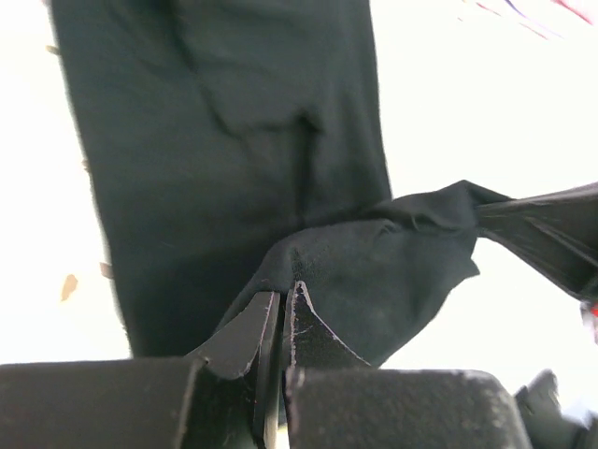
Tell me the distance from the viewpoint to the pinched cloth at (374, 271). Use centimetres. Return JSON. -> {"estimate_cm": 22.2}
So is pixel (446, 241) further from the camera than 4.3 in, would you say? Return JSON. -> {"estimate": true}
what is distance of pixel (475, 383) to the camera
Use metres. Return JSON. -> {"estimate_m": 0.032}
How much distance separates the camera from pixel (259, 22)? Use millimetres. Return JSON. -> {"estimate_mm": 236}
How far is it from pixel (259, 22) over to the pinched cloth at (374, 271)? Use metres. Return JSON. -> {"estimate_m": 0.176}
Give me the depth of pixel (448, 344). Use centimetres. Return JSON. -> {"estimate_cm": 39.3}
